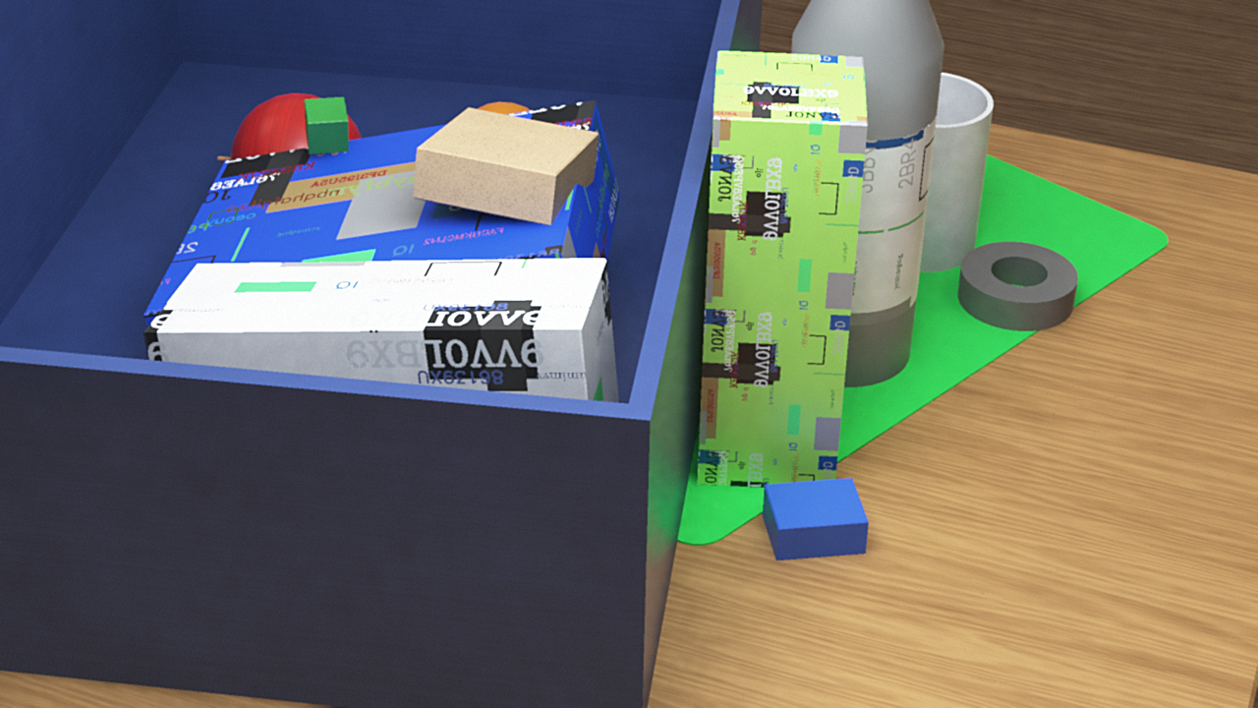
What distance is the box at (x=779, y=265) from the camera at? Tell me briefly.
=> About 98.3 centimeters from the camera.
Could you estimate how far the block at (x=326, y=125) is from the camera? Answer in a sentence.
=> It's roughly 112.0 centimeters from the lens.
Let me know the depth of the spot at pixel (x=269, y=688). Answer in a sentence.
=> I'd estimate 92.3 centimeters.
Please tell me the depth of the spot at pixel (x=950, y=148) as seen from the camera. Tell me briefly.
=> Somewhere near 118.4 centimeters.
